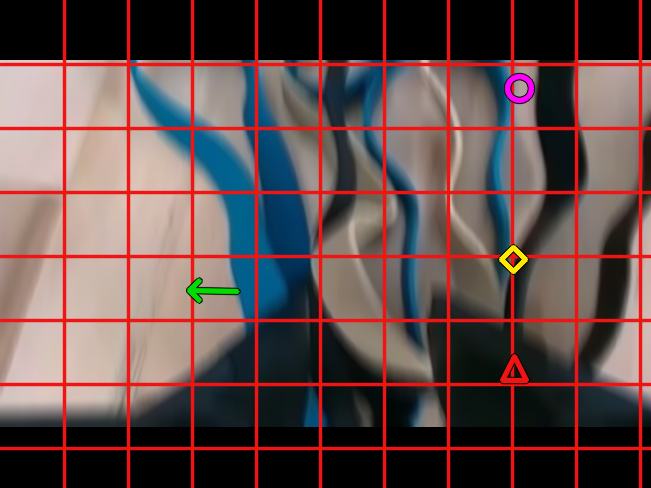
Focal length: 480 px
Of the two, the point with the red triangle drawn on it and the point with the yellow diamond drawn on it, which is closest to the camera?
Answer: the point with the red triangle drawn on it
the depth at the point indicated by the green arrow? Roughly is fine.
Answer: 155 mm
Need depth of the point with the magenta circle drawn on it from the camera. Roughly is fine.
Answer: 156 mm
